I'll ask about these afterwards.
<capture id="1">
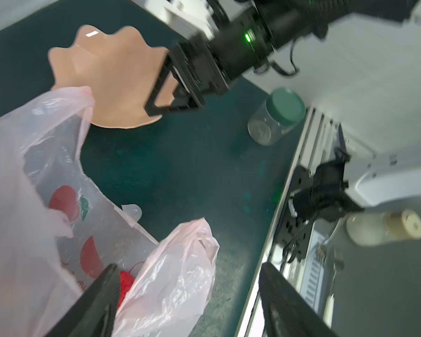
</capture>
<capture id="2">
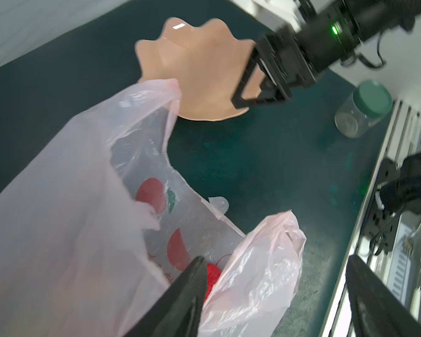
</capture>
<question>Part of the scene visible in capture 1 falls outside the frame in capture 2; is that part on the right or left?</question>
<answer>right</answer>
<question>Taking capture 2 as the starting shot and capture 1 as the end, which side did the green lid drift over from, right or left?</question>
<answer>right</answer>
